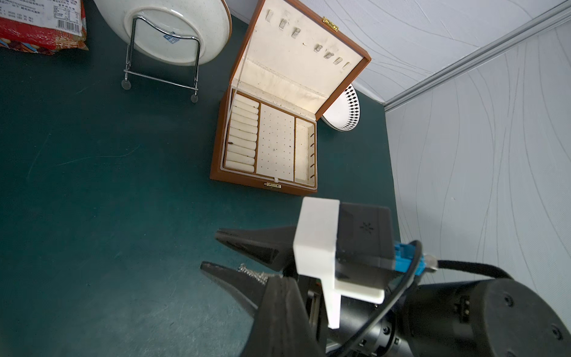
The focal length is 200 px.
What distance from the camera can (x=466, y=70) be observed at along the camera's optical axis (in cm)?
65.8

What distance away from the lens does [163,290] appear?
32.6 centimetres

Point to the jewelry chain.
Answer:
(253, 273)

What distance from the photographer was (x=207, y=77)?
1.445 feet

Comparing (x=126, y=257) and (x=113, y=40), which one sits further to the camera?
(x=113, y=40)

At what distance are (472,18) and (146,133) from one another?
833 mm

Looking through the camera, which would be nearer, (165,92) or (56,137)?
(56,137)

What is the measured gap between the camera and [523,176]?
527 millimetres

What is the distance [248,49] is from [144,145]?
24.4 cm

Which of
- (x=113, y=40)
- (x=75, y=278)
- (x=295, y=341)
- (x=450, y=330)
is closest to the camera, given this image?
(x=295, y=341)

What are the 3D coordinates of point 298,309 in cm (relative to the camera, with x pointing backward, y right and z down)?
(-7.4, 0.5, 4.4)

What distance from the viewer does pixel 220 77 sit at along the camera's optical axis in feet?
1.503

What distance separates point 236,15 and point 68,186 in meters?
0.507

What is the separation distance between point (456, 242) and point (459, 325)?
0.636m

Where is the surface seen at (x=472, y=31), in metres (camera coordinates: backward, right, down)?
(-0.577, 0.528, -0.389)

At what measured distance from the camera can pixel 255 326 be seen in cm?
6.9

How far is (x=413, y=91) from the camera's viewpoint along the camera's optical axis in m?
0.773

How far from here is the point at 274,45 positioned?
36.9 centimetres
